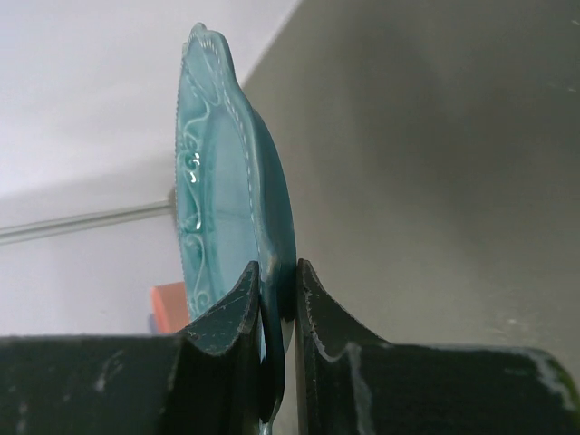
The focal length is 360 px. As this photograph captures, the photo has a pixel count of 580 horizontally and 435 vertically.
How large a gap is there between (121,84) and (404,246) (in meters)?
0.325

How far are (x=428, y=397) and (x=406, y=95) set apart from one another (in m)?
0.236

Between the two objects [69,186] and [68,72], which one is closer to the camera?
[68,72]

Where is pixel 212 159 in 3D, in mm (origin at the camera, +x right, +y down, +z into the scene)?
(-46, -36, 213)

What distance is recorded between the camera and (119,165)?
23.05 inches

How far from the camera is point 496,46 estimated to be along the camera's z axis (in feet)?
0.599

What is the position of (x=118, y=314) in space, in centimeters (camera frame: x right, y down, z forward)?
(-40.2, 22.1, 82.5)

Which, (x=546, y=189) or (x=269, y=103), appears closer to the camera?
(x=546, y=189)

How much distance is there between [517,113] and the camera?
7.10 inches

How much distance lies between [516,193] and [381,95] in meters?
0.113

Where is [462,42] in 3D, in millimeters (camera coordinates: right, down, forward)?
(97, -100, 197)

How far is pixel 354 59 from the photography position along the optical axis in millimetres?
267

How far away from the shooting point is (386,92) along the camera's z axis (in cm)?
24.8

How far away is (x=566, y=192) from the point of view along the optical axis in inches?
6.66

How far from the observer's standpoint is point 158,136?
518 mm

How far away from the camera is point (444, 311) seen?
0.243m

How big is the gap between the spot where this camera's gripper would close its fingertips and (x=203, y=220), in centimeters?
11.6

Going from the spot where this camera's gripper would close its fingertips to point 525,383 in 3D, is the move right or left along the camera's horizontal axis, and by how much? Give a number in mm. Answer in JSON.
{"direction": "right", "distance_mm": 25}

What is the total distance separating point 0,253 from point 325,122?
793mm

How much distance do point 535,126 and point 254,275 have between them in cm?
15.9

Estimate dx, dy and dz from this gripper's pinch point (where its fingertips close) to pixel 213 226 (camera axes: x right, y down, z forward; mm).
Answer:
(-48, -16, 92)

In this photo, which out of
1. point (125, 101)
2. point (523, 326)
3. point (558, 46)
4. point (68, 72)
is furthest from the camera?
point (125, 101)

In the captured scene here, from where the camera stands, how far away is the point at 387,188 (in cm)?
26.5

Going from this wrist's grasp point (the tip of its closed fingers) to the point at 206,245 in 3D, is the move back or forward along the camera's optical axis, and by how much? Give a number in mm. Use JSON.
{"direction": "forward", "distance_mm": 104}

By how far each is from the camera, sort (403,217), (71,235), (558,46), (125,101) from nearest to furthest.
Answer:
(558,46), (403,217), (125,101), (71,235)

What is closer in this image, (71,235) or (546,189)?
(546,189)

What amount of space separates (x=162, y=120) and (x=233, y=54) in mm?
153
